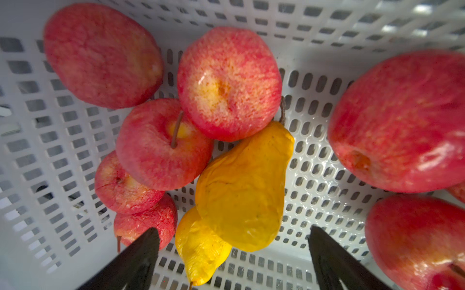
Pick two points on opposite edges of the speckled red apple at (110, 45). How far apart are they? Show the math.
True size ≈ 5.1 cm
Edges: (69, 90), (134, 21)
Size in the image = √((134 - 69)² + (90 - 21)²) = 95 px
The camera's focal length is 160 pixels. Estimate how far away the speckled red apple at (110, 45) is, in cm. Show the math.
Depth = focal length · true size / size in the image = 160 · 5.1 / 95 = 8.6 cm
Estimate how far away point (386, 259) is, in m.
0.107
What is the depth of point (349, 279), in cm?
6.3
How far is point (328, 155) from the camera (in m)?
0.133
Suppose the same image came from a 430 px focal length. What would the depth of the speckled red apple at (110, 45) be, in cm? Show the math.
Depth = focal length · true size / size in the image = 430 · 5.1 / 95 = 23.1 cm
